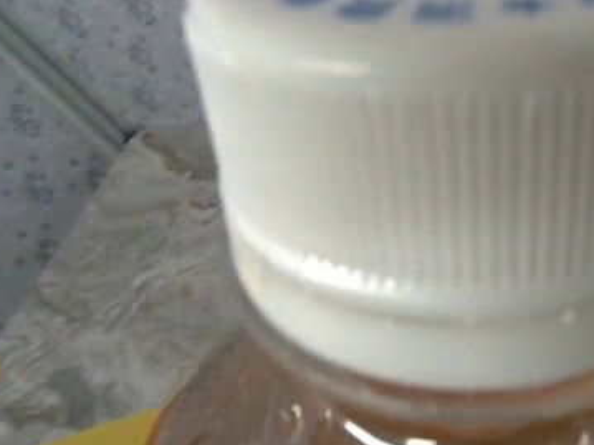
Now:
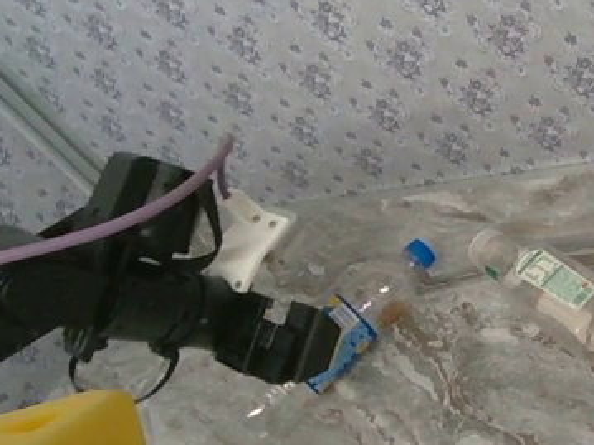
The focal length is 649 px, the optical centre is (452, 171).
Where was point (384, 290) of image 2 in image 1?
hidden
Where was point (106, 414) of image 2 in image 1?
on the gripper
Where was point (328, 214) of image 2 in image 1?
hidden
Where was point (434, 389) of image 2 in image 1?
hidden
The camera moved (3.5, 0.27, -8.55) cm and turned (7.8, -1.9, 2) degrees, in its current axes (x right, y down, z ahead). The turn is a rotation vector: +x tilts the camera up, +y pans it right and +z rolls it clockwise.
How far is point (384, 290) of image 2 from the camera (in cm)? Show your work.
Match in image 1: hidden, so can't triangulate
Depth by eye: about 68.2 cm
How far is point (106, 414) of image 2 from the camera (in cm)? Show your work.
Match in image 1: it moves with the camera, so can't triangulate
Depth by eye: about 8.6 cm
